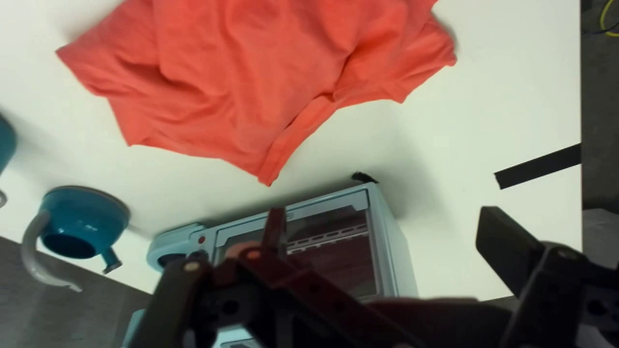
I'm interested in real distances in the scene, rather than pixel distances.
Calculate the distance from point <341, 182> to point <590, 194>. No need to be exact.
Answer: approx 1815 mm
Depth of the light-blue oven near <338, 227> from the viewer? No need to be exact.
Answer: Looks like 486 mm.
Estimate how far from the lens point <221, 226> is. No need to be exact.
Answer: Its depth is about 580 mm.
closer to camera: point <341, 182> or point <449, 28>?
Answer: Point <449, 28> is closer to the camera.
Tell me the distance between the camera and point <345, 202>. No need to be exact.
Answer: 492 mm from the camera.
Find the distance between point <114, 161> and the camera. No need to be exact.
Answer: I'd say 491 mm.
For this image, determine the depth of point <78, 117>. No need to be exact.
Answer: Roughly 428 mm.
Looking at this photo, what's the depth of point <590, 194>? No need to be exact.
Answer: Around 1761 mm.
